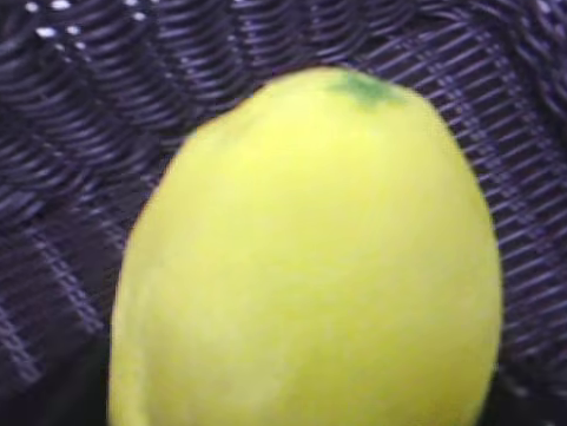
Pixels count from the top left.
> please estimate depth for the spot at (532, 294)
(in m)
approximately 0.210 meters
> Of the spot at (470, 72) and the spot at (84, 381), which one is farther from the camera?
the spot at (470, 72)
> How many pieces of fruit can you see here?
Just one.
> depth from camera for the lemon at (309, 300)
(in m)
approximately 0.072 meters
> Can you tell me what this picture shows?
A yellow, lemon-like fruit with a green patch near its top is seen close up against a dark purplish woven surface, like a wicker basket.
